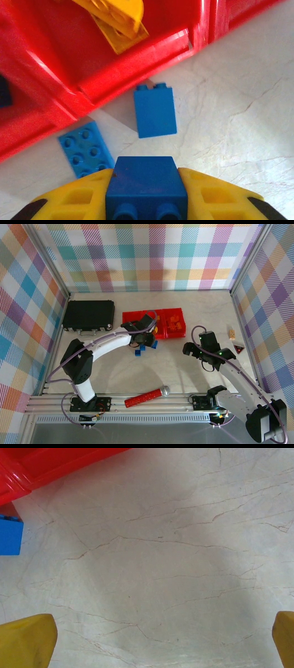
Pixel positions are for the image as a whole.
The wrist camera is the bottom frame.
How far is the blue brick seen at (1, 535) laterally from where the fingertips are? left 17.1 cm
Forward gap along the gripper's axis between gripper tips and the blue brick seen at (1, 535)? approximately 14.2 cm
